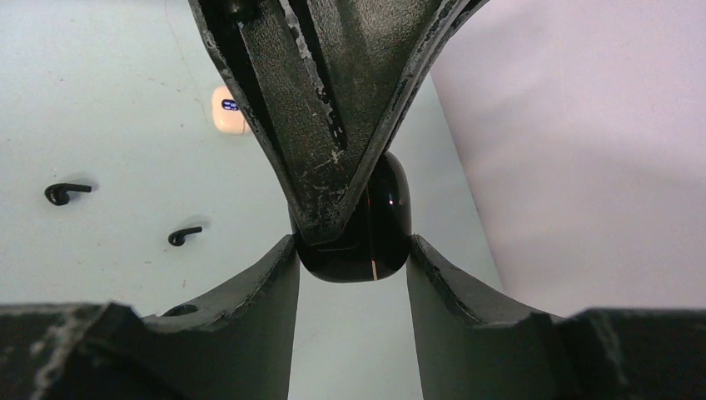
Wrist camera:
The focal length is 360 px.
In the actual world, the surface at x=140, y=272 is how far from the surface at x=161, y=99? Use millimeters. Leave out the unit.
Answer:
174
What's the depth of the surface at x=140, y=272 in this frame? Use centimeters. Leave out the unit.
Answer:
32.3
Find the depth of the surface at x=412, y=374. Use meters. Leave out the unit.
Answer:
0.463
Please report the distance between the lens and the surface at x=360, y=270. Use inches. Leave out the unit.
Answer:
5.3
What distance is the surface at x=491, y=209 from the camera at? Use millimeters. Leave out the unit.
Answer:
591
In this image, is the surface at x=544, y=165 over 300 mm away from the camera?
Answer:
Yes.
